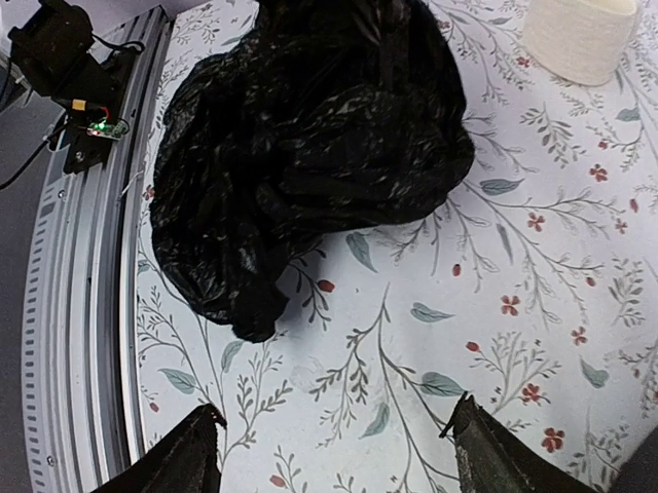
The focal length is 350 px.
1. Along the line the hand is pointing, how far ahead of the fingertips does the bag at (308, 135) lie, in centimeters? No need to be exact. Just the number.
10
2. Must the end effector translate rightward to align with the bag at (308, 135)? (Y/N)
N
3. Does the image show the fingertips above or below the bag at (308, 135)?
below
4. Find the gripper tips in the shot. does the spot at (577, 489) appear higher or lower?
lower
